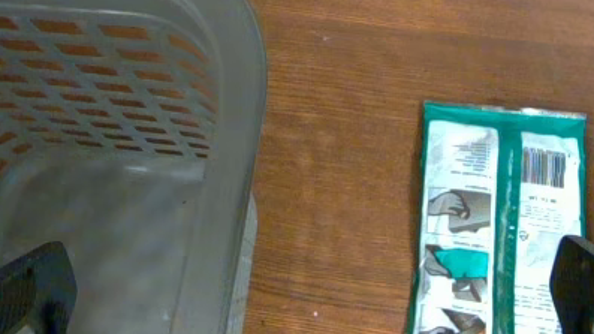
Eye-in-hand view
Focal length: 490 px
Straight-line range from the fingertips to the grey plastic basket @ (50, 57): 23 cm.
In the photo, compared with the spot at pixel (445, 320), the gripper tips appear higher.
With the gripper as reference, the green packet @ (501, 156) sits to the right.
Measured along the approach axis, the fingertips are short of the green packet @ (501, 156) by 29 cm.
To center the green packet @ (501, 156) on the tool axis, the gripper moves 16 cm to the right and 16 cm down.
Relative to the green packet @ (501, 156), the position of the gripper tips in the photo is lower.
